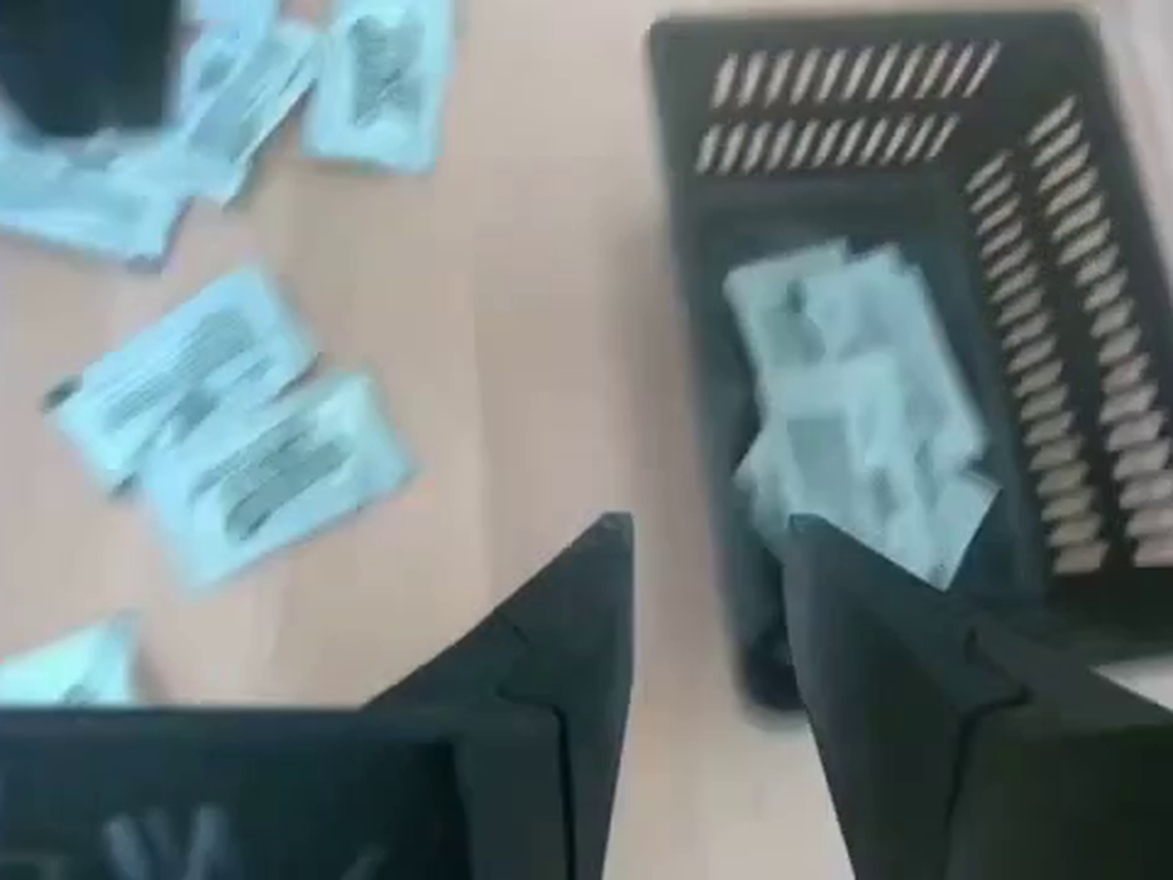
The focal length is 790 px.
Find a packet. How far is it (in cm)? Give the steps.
Position in the image: (226, 353)
Edge pixels: (80, 449), (288, 308)
Apparent size = √((288 − 80)² + (449 − 308)²) = 251 px
True size ≈ 6.3 cm
Depth = focal length × true size ÷ apparent size = 790 × 6.3 ÷ 251 = 19.8 cm
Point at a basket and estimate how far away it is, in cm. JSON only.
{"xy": [915, 133], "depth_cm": 22.4}
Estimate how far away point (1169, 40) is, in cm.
26.3
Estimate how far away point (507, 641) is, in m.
0.069
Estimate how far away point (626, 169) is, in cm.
23.2
